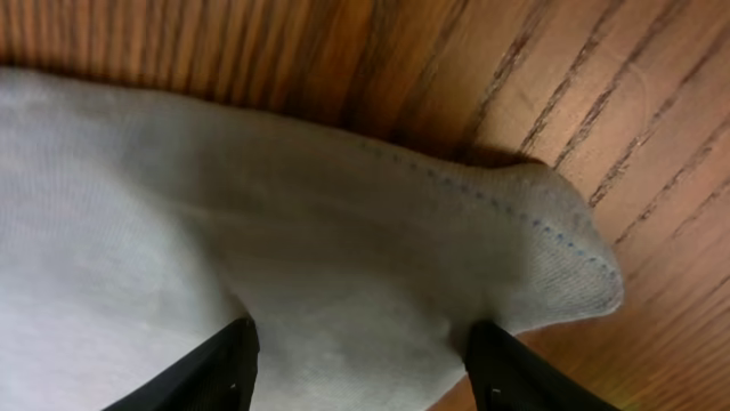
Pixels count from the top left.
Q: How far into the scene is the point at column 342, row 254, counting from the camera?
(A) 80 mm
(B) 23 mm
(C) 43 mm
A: A
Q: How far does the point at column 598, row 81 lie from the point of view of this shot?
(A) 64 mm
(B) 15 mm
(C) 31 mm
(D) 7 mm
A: A
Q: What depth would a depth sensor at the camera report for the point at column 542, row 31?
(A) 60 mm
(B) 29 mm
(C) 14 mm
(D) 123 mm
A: A
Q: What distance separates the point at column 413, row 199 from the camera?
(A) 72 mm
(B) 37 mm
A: A
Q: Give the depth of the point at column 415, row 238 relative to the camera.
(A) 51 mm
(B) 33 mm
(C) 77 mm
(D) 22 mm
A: C
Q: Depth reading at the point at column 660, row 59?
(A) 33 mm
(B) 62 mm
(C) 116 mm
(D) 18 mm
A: B
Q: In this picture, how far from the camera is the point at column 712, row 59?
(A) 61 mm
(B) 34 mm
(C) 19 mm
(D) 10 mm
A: A
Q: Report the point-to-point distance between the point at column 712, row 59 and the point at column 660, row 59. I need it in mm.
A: 8 mm
